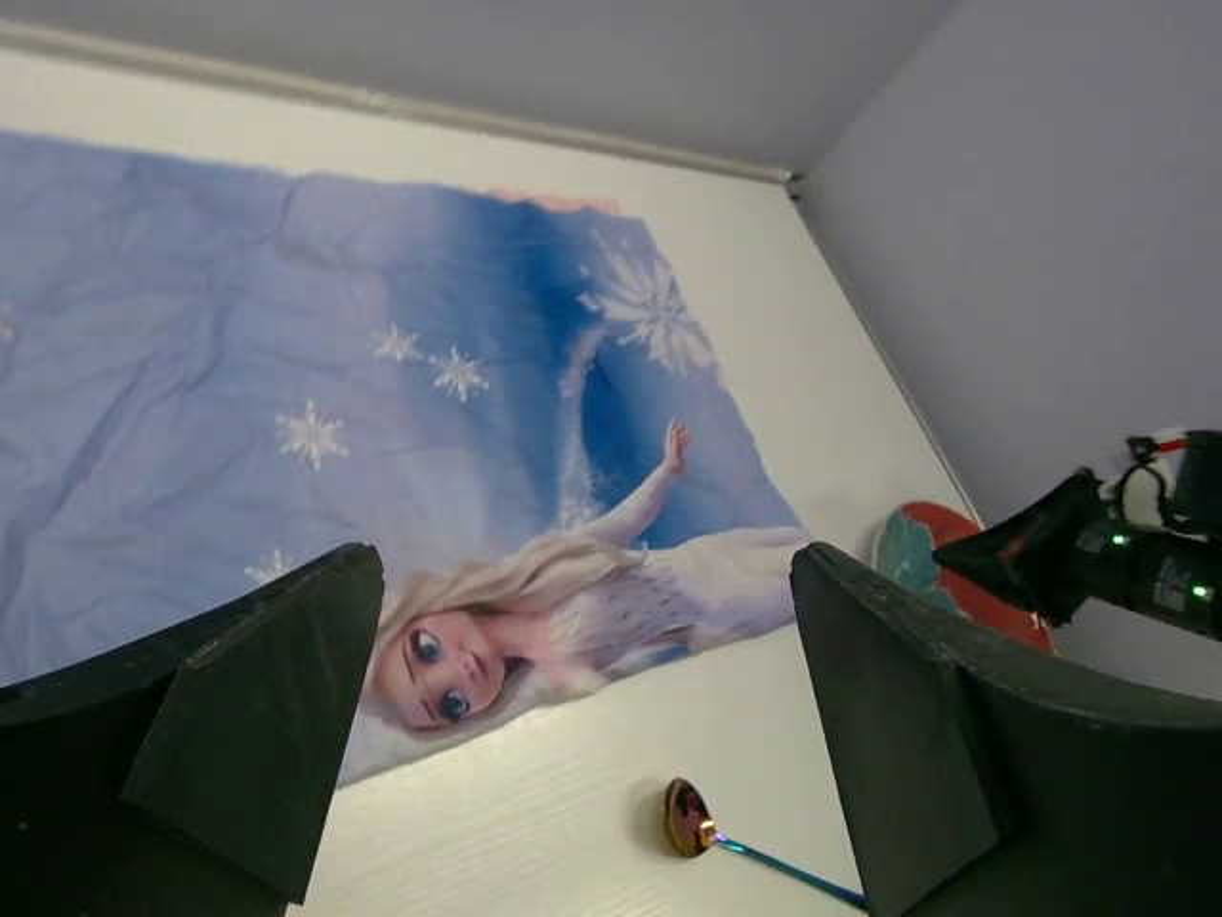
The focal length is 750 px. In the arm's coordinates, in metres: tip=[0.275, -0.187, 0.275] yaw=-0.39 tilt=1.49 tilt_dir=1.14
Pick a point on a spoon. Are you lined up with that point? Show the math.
Spoon: at (690, 826)
Going straight down, the gripper lands at: (317, 786)
Gap right in the picture ≈ 0.198 m
Gap up in the picture ≈ -0.005 m
Picture right, in the arm's axes = (cos(yaw), sin(yaw)) = (cos(-0.39), sin(-0.39)) = (0.925, -0.380)
Picture up, in the arm's axes = (-sin(yaw), cos(yaw)) = (0.380, 0.925)
Move = gap right * picture right + gap up * picture up = 0.198 * (0.925, -0.380) + (-0.005) * (0.380, 0.925) = (0.181, -0.080) m
New position = tip + move = (0.275, -0.187) + (0.181, -0.080) = (0.456, -0.267) m
Distance to move = sqrt(0.181^2 + (-0.080)^2) = 0.198 m
Lined up (within 0.02 m)? 0.198 >= 0.02, so no
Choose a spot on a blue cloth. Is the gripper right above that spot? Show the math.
Blue cloth: at (264, 367)
Going straight down, the gripper lands at: (317, 786)
Gap right in the picture ≈ -0.078 m
Gap up in the picture ≈ 0.221 m
Picture right, in the arm's axes = (cos(yaw), sin(yaw)) = (cos(-0.39), sin(-0.39)) = (0.925, -0.380)
Picture up, in the arm's axes = (-sin(yaw), cos(yaw)) = (0.380, 0.925)
Move = gap right * picture right + gap up * picture up = -0.078 * (0.925, -0.380) + 0.221 * (0.380, 0.925) = (0.012, 0.234) m
New position = tip + move = (0.275, -0.187) + (0.012, 0.234) = (0.287, 0.047) m
Distance to move = sqrt(0.012^2 + 0.234^2) = 0.234 m
Lined up (within 0.02 m)? 0.234 >= 0.02, so no
